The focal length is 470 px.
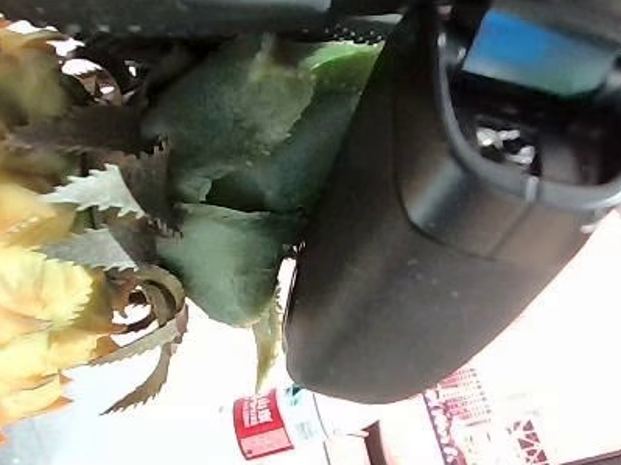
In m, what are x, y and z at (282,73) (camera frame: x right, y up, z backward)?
(-0.004, 0.023, -0.068)

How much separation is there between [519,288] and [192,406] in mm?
427

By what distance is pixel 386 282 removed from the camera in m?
0.07

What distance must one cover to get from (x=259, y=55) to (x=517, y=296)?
0.05 m

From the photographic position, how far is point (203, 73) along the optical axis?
71 mm

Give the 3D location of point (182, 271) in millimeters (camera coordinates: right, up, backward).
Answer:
(-24, -7, -86)

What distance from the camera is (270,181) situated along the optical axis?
7.7 cm

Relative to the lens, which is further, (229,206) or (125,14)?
(229,206)

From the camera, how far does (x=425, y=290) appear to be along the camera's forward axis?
64 mm

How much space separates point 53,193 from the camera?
81 millimetres

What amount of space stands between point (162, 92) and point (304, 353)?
5.0cm

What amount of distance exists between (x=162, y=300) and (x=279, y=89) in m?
0.05

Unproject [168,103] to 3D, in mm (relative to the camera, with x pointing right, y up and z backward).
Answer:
(-23, 21, -75)

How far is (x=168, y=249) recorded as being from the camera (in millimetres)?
85

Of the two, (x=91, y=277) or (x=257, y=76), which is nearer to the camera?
(x=257, y=76)

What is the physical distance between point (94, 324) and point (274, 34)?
2.75 inches

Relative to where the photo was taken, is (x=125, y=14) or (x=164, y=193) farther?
(x=164, y=193)

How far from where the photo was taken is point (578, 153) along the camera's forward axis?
2.24 inches

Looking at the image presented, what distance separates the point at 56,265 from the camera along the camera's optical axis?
0.289ft

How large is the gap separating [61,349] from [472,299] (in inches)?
3.17

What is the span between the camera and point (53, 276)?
0.290 ft
